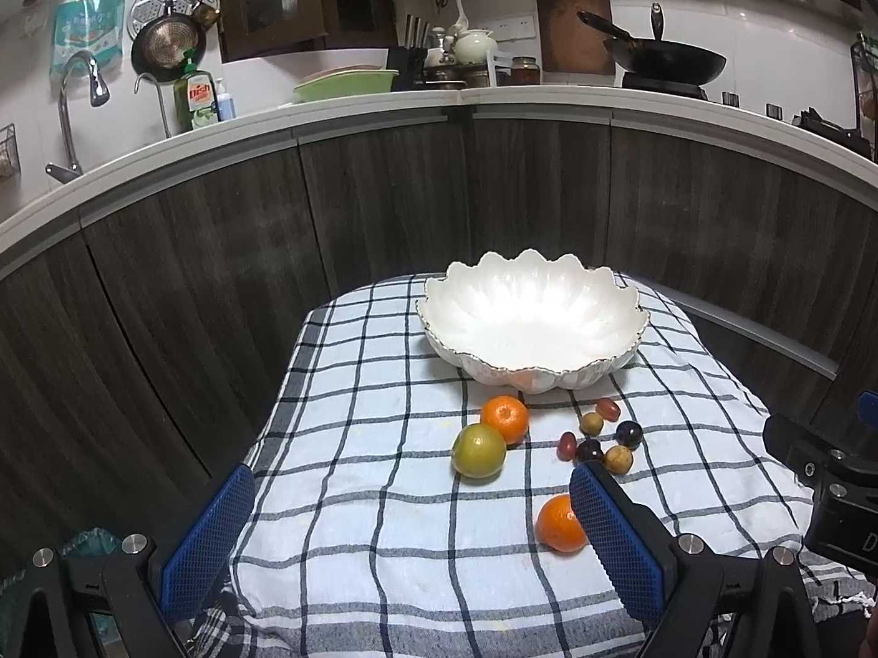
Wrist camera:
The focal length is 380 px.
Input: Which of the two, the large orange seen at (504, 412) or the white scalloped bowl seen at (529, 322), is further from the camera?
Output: I think the white scalloped bowl.
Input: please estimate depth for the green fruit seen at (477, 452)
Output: The depth is 30.3 cm.
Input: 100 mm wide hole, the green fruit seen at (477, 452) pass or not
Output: yes
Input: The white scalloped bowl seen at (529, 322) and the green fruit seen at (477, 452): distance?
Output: About 27.0 cm.
